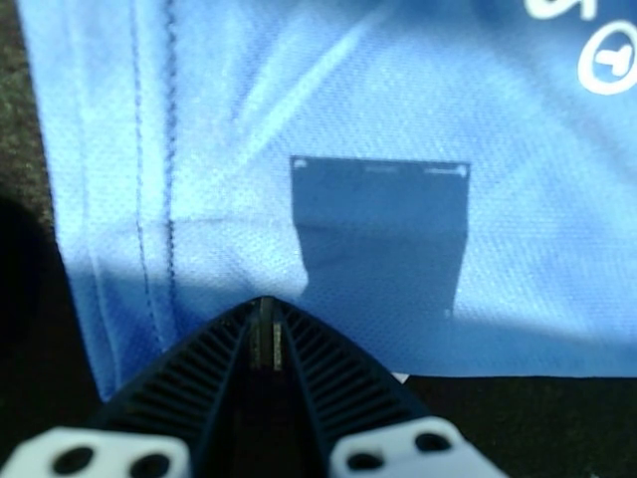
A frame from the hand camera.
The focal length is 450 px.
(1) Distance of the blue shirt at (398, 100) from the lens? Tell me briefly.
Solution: Estimated at 4.6 inches.
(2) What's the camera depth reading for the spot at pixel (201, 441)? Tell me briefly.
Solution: Close to 3.1 inches.
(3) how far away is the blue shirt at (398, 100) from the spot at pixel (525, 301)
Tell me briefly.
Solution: It's about 2.6 inches.
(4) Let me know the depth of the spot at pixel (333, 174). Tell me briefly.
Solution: The depth is 4.8 inches.
